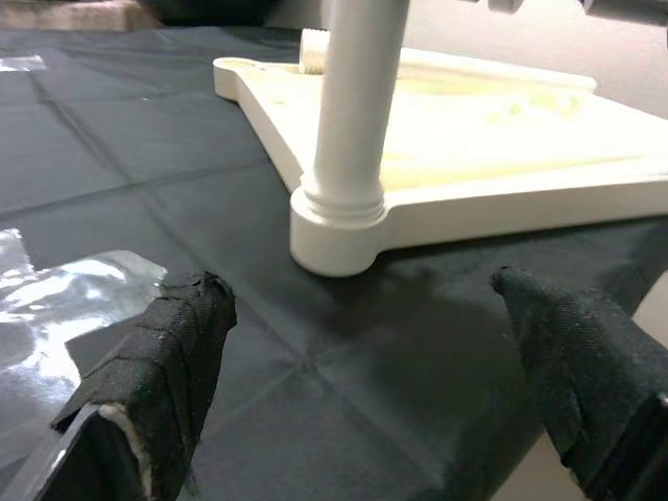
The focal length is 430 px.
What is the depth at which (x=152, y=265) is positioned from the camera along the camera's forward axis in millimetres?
232

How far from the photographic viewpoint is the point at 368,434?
16.0 centimetres

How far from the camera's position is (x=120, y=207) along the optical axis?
0.932 ft

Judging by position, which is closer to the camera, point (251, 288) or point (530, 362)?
point (530, 362)

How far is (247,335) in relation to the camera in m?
0.196

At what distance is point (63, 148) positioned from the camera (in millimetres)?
354

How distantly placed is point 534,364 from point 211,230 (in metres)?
0.224

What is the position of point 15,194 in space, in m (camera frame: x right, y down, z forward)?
(-0.220, -0.039, 0.287)

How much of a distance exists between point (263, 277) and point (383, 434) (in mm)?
109

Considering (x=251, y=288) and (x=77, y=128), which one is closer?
(x=251, y=288)

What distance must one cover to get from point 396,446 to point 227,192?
21.9cm

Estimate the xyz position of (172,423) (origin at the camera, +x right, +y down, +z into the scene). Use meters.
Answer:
(-0.027, 0.029, 0.069)

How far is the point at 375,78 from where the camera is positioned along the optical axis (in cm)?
16.9

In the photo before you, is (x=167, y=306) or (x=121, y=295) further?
(x=121, y=295)

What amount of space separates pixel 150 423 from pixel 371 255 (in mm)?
175

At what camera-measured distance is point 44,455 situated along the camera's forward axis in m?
0.053

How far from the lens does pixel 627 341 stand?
66mm

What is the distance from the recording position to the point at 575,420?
70 millimetres

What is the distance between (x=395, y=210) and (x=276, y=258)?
0.075m

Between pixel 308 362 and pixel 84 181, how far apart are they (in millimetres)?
239

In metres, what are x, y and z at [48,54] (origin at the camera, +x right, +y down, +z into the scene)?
(-0.433, -0.298, 0.630)

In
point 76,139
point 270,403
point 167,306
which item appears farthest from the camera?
point 76,139

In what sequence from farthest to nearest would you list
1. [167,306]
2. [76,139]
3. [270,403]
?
[76,139] > [270,403] > [167,306]
